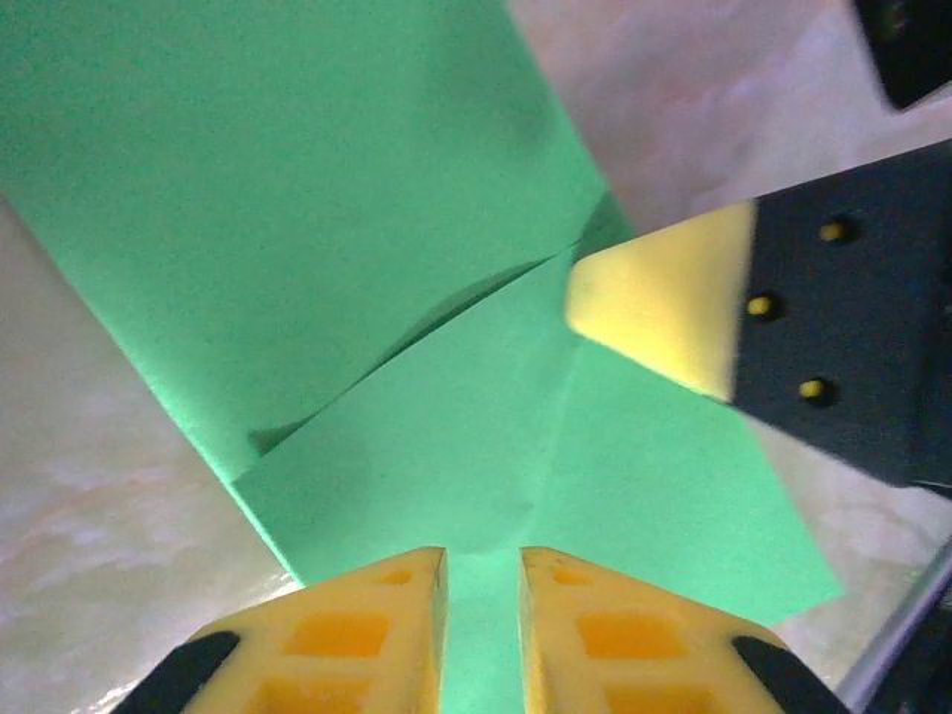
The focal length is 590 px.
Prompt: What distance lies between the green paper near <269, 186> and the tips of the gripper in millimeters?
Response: I'd put it at 72 mm.

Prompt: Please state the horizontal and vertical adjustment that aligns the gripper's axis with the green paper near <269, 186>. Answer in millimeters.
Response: The gripper should go 39 mm to the left and 48 mm up.

